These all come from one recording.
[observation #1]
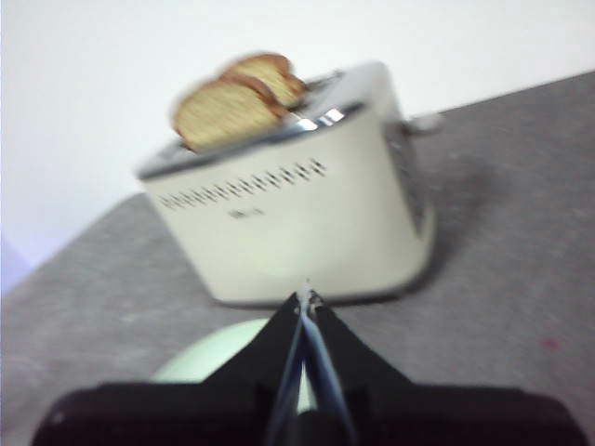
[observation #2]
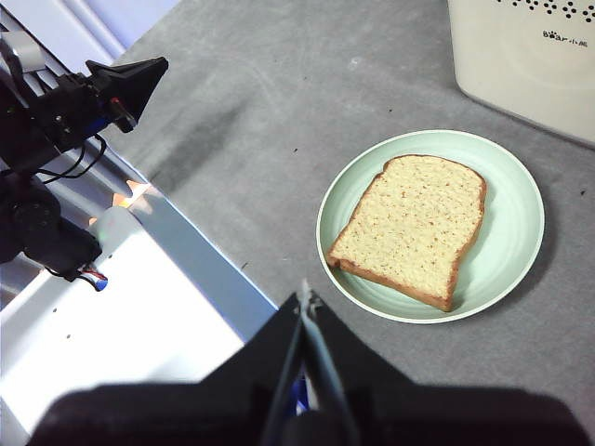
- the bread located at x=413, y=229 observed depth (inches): 15.0
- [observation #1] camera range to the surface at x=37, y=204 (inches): 46.2
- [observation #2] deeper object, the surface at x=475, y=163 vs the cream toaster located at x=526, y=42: surface at x=475, y=163
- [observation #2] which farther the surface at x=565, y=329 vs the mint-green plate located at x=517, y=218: mint-green plate located at x=517, y=218
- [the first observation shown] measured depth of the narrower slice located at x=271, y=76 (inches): 15.0
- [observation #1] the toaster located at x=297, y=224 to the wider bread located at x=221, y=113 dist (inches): 4.4
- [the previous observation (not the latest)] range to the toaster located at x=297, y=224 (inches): 13.8
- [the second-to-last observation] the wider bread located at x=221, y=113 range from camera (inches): 13.6
